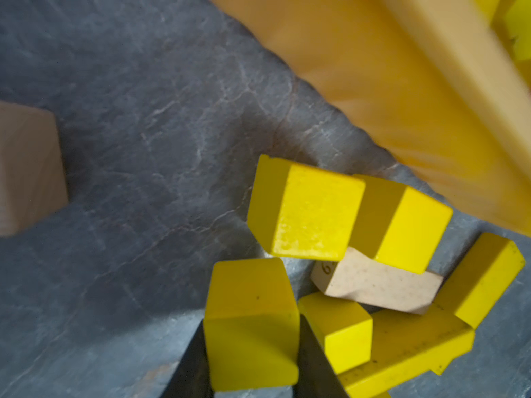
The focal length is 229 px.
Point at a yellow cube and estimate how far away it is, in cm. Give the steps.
Location: (248, 299)
Opposite edges: (203, 328), (299, 320)
Size in pixels = √((299 − 203)² + (328 − 320)²) = 96 px
Physical size ≈ 3.0 cm
Distance = focal length × physical size ÷ size in pixels = 229 × 3.0 ÷ 96 = 7.2 cm
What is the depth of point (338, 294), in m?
0.110
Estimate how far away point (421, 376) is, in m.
0.176
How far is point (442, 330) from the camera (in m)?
0.125
